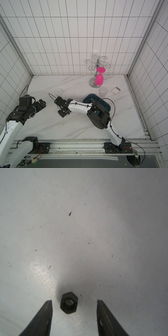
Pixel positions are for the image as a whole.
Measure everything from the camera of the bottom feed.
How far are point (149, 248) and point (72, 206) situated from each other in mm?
89

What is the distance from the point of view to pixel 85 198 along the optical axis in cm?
9.8

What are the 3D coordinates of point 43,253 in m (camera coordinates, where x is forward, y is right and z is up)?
(0.101, -0.046, -0.002)

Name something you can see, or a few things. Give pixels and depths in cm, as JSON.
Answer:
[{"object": "single black nut", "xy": [68, 302], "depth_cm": 10.3}]

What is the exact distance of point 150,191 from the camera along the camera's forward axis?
99mm

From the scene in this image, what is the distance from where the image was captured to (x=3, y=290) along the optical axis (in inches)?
4.03

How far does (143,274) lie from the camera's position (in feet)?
0.341

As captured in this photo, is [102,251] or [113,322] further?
[102,251]

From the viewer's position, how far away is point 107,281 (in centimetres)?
10.4

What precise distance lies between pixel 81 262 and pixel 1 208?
10.4 cm

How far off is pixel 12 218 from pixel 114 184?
0.113 meters

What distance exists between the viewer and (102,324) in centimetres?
8.0

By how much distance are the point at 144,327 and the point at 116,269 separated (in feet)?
0.217

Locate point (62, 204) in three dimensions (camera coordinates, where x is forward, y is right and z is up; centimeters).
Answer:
(9.8, -2.3, 4.6)

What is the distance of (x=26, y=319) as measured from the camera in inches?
4.16

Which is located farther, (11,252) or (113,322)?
(11,252)

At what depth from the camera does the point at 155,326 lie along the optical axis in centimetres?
10.8
